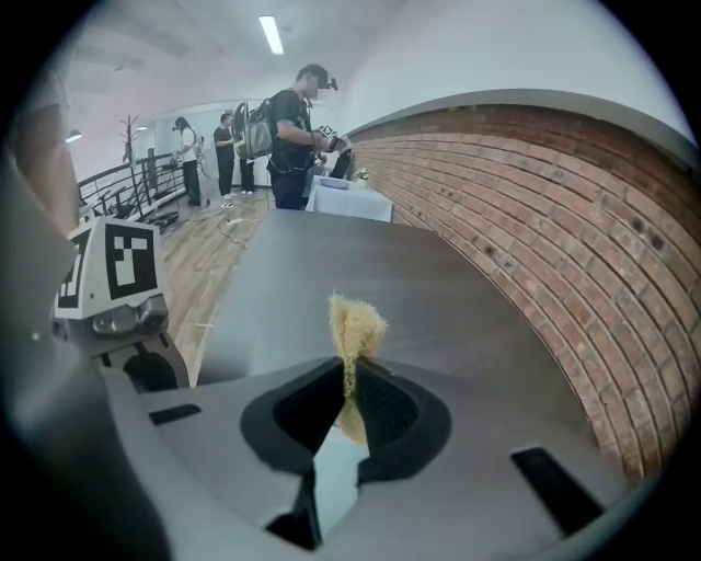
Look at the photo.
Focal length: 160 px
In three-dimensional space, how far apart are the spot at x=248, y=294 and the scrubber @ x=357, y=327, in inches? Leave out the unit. 9.4
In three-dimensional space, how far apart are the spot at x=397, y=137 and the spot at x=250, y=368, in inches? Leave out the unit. 66.7
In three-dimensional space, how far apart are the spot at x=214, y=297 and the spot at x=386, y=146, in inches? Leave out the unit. 77.5
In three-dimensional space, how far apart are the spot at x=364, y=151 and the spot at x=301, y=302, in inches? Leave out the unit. 91.4
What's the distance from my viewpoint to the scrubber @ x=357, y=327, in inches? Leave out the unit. 4.5
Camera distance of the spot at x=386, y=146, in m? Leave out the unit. 1.308
